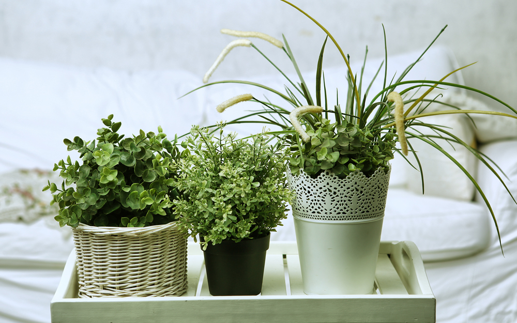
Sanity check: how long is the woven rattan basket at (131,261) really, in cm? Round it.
It comes to about 14 centimeters.
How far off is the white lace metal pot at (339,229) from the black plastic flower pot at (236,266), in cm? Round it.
I get 14 centimeters.
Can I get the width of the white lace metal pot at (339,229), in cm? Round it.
About 15 centimeters, judging by the image.
